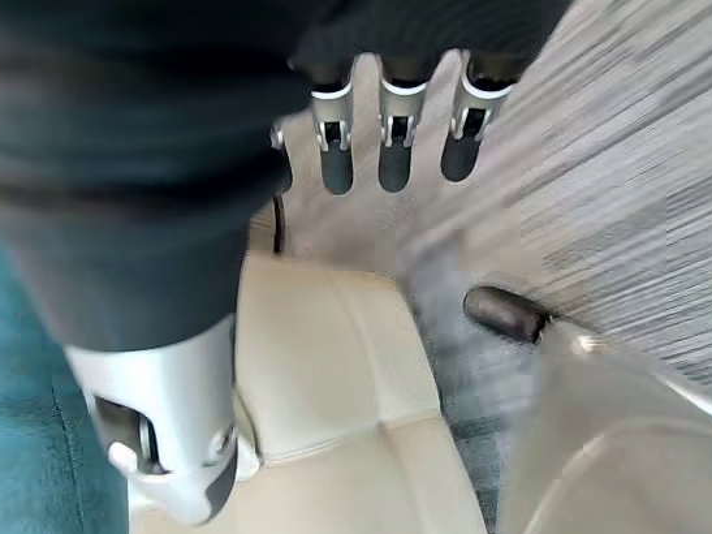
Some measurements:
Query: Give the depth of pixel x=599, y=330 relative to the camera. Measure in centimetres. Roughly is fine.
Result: 59 cm
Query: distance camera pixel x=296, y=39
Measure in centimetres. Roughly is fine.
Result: 6 cm
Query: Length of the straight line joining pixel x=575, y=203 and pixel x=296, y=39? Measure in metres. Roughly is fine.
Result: 0.65 m
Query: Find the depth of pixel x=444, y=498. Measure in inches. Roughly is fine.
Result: 24 in
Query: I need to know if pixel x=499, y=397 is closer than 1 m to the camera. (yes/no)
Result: Yes
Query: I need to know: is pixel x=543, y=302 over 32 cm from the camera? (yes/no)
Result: Yes
